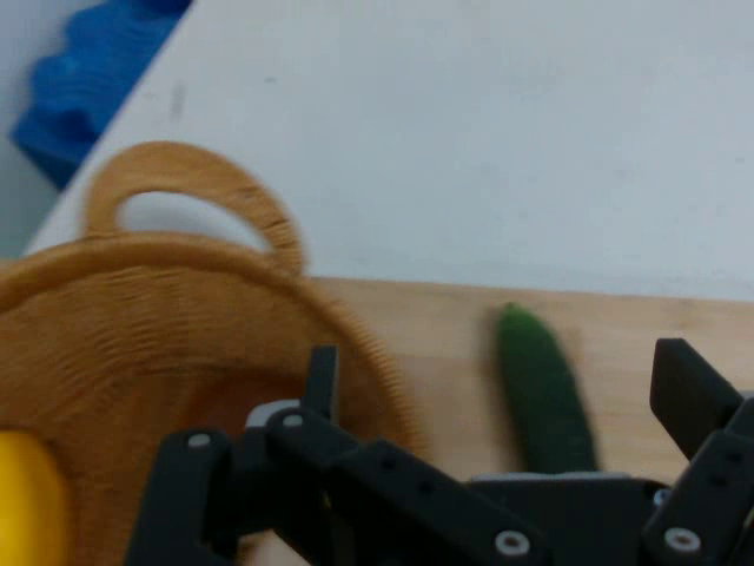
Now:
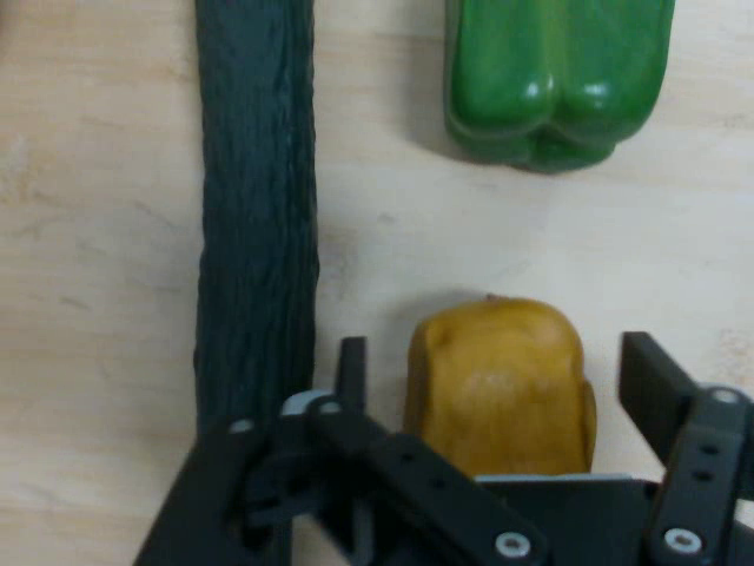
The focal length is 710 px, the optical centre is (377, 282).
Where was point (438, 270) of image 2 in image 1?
out of view
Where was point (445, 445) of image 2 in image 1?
out of view
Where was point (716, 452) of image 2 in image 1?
on the gripper
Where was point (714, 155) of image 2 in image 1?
out of view
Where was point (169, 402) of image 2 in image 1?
out of view
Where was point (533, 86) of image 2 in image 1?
out of view
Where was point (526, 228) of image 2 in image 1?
out of view
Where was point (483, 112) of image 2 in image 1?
out of view
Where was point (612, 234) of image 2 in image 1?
out of view
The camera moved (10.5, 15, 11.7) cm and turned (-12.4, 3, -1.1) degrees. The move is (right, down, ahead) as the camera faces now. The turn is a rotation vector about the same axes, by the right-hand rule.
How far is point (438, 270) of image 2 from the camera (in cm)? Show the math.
In image 1: out of view, so can't triangulate
Depth ≈ 24.3 cm
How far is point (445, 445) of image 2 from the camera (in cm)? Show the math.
In image 1: out of view, so can't triangulate
Depth ≈ 19.2 cm
